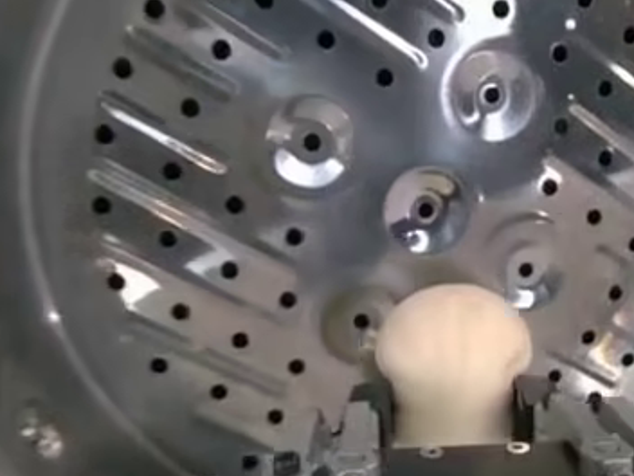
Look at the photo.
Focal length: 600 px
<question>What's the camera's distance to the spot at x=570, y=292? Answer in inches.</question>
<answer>9.4</answer>
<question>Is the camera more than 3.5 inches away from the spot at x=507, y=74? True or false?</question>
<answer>true</answer>
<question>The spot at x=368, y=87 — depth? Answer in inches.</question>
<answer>8.7</answer>
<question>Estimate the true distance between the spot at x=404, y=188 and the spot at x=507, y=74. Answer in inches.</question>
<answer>2.3</answer>
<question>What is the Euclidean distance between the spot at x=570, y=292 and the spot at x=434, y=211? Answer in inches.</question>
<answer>2.7</answer>
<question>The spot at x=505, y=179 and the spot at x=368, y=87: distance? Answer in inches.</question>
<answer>2.5</answer>
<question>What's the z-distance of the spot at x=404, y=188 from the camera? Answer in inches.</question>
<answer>9.0</answer>
